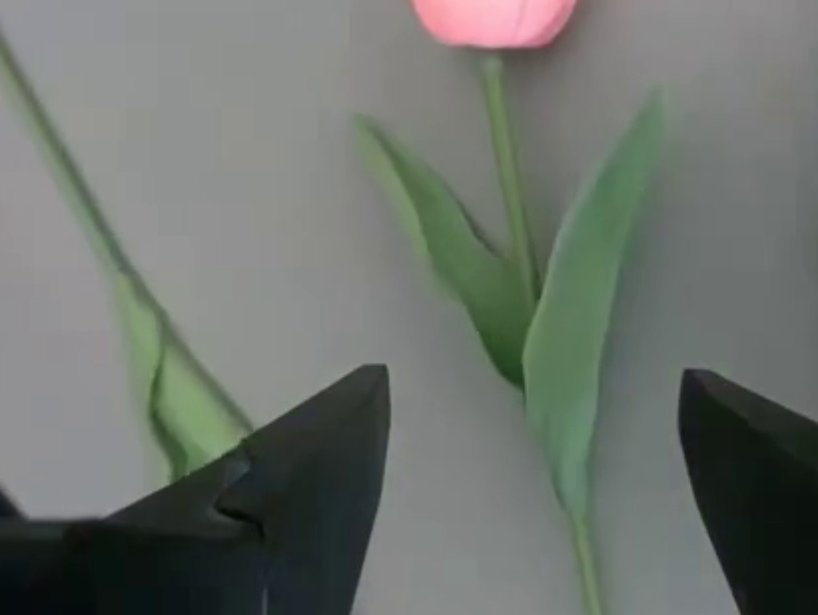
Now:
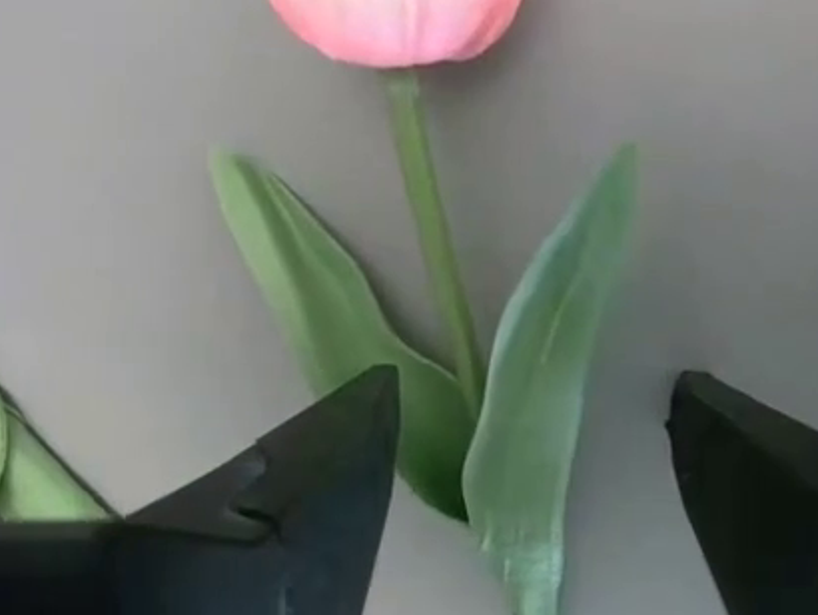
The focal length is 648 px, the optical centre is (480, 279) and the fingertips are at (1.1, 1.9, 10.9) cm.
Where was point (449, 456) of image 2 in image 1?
[513, 335]
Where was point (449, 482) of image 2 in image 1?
[512, 354]
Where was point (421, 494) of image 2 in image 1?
[491, 359]
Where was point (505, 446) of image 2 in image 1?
[556, 328]
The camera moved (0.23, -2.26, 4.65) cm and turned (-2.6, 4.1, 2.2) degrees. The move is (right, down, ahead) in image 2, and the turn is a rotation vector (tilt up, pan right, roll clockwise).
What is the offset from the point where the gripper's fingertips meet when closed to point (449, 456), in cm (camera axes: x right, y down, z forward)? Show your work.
Same point in image 1: (513, 335)
Lens distortion: small
Without the rotation = (513, 335) rotated by (2.6, -4.1, -2.2) degrees = (468, 305)
Parallax in y = 305 - 456 = -151 px
Pixels from centre = 305 - 279 = 26 px
Depth = (focal length × move down - pixels from centre × move ahead) / parallax = (648 × (-2.26) - 26 × 4.65) / (-151) = (-1464.48 - 120.9) / (-151) = -1585.38 / (-151) = 10.5 cm
Right of the camera = (x - centre x) × depth / focal length = (449 - 480) × 10.5 / 648 = -0.5 cm
Down from the camera = (y - centre y) × depth / focal length = (456 - 279) × 10.5 / 648 = 2.9 cm
From the fingertips = (right, down, depth) - fingertips = (-0.5, 2.9, 10.5) - (1.1, 1.9, 10.9) = (-1.6, 1.0, -0.4) cm
Would the fingertips close on that exact spot? yes
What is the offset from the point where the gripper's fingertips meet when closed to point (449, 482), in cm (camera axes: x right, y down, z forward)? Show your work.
Same point in image 1: (512, 354)
Lens distortion: small
Without the rotation = (512, 354) rotated by (2.6, -4.1, -2.2) degrees = (468, 324)
Parallax in y = 324 - 482 = -158 px
Pixels from centre = 324 - 279 = 45 px
Depth = (focal length × move down - pixels from centre × move ahead) / parallax = (648 × (-2.26) - 45 × 4.65) / (-158) = (-1464.48 - 209.25) / (-158) = -1673.73 / (-158) = 10.6 cm
Right of the camera = (x - centre x) × depth / focal length = (449 - 480) × 10.6 / 648 = -0.5 cm
Down from the camera = (y - centre y) × depth / focal length = (482 - 279) × 10.6 / 648 = 3.3 cm
From the fingertips = (right, down, depth) - fingertips = (-0.5, 3.3, 10.6) - (1.1, 1.9, 10.9) = (-1.6, 1.4, -0.3) cm
Would the fingertips close on that exact spot? maybe
